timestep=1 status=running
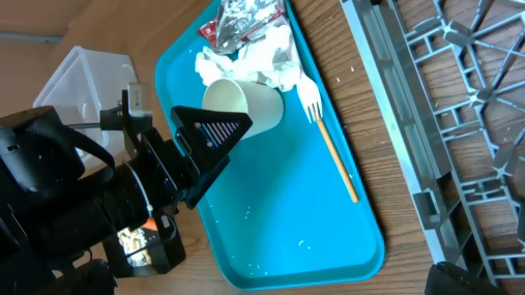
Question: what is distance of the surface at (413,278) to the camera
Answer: 366 mm

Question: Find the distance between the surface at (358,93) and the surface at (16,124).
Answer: 314 mm

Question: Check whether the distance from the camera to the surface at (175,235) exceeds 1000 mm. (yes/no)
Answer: no

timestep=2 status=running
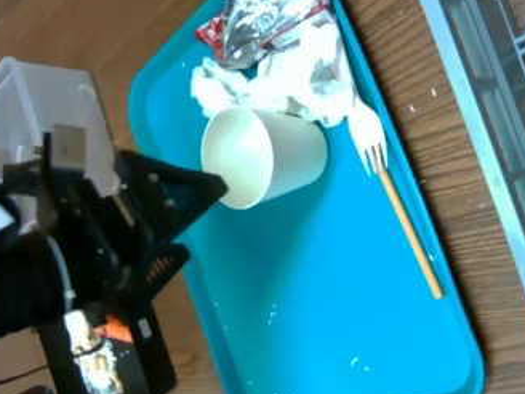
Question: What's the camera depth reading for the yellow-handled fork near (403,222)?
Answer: 390 mm

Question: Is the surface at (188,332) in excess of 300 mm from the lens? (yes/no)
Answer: yes

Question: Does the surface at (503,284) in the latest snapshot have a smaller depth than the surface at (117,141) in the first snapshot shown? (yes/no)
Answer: yes

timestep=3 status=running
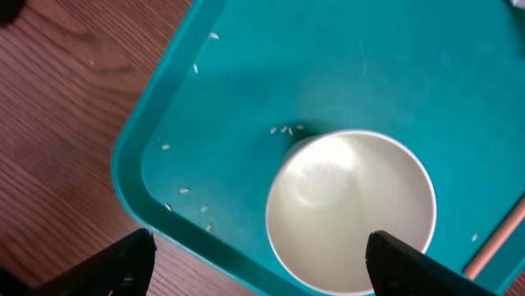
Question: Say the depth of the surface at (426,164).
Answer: 199 mm

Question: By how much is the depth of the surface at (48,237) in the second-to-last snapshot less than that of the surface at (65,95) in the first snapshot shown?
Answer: 423 mm

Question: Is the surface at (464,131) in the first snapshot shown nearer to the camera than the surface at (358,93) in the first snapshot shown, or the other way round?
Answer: the surface at (464,131) in the first snapshot shown

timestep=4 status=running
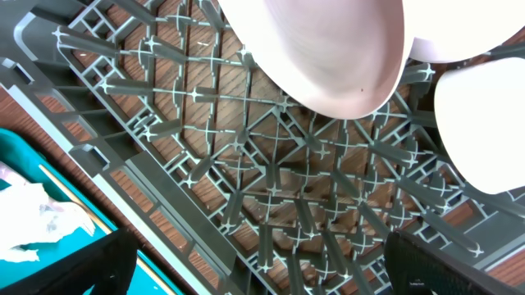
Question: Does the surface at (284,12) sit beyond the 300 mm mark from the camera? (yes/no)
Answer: no

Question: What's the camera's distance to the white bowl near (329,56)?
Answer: 195 mm

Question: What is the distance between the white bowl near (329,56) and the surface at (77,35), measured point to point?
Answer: 217 mm

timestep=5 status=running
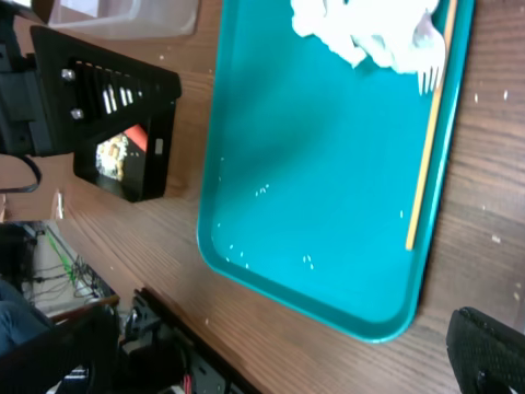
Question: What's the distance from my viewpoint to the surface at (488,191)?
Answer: 271 mm

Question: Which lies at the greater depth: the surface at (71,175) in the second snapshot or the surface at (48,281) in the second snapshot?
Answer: the surface at (71,175) in the second snapshot

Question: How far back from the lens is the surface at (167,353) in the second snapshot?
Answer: 652 mm

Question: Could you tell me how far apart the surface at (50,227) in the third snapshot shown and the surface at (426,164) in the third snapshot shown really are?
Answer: 303 mm

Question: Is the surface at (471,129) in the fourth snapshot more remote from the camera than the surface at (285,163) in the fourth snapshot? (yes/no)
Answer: no

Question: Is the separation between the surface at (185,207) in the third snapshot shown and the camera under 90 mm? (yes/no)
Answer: no

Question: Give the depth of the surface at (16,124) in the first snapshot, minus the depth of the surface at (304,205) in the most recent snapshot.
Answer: -152 mm

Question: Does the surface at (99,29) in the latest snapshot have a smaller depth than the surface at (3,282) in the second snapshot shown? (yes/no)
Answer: no

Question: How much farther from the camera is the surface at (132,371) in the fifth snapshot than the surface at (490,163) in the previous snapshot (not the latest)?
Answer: 227 mm

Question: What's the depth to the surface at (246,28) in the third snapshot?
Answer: 190 mm

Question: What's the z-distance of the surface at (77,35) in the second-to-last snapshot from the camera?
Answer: 232 mm

